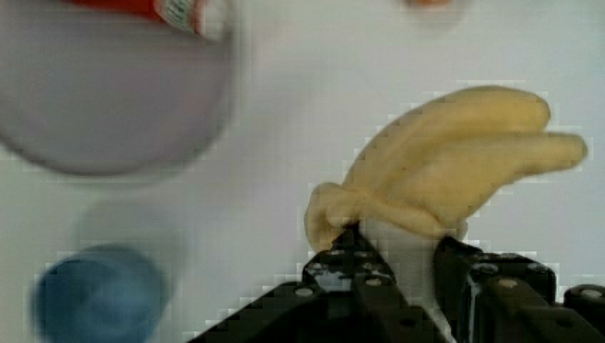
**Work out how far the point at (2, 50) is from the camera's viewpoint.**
~389 millimetres.

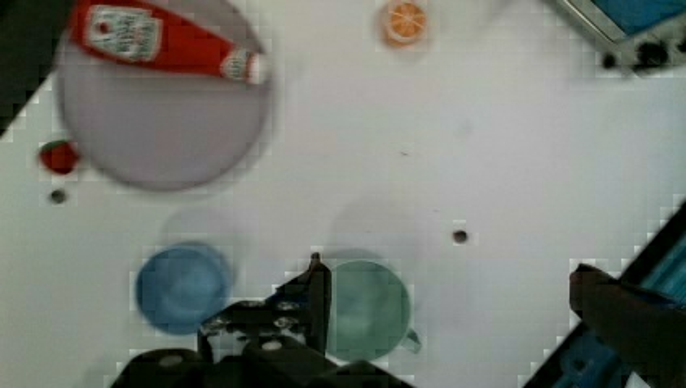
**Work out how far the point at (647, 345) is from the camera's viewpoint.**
~125 millimetres.

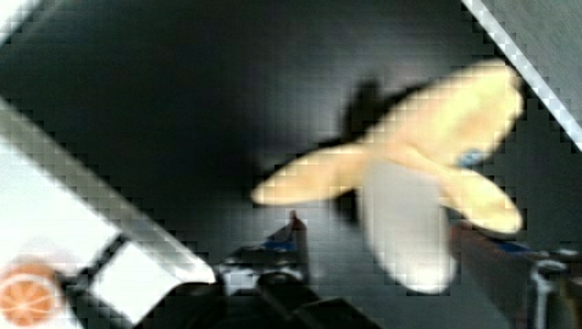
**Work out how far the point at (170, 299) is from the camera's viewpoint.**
~98 millimetres.

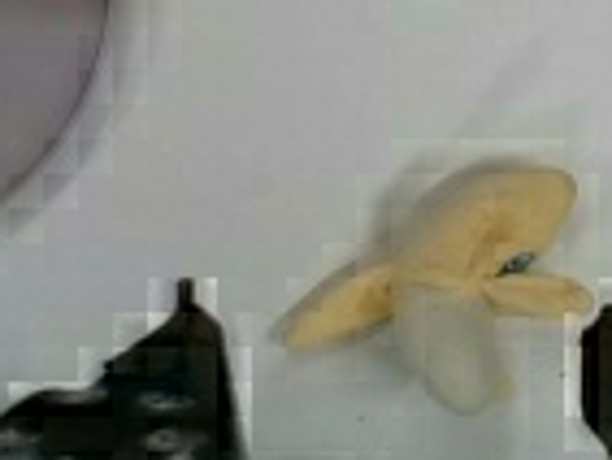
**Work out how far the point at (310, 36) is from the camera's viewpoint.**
~580 millimetres.

